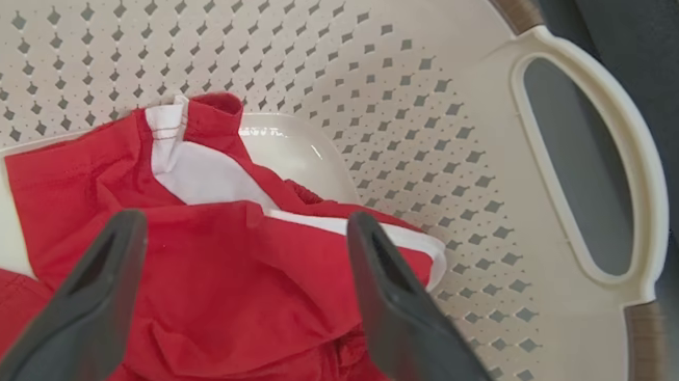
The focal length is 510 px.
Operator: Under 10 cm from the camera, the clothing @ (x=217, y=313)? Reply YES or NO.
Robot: NO
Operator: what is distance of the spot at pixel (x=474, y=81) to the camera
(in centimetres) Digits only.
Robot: 24.4
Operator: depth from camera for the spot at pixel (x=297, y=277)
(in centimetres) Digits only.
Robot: 22.8
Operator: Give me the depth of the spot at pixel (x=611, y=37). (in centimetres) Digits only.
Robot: 39.6
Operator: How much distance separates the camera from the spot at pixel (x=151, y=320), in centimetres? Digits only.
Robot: 22.0
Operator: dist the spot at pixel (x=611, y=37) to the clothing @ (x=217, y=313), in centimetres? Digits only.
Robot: 34.0
